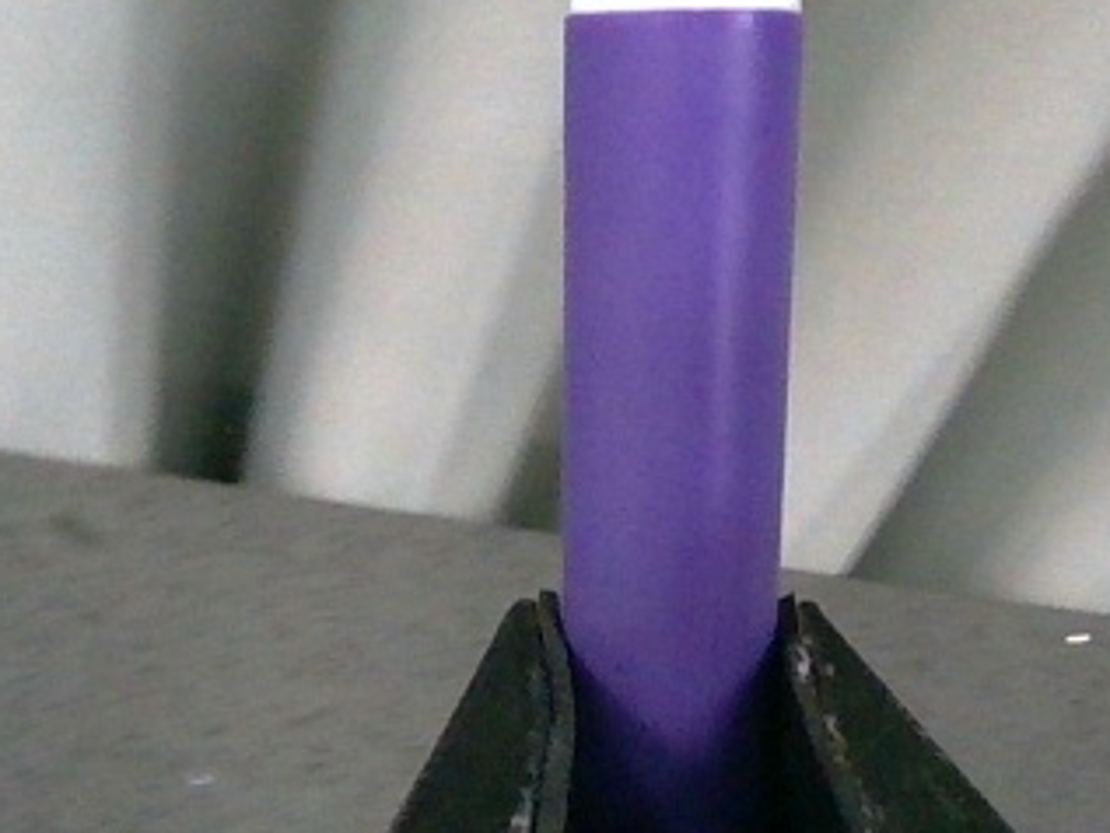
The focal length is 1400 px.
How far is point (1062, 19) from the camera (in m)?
0.327
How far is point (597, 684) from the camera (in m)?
0.090
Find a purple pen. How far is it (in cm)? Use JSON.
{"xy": [684, 43], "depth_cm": 8.3}
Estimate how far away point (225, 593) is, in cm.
38.9
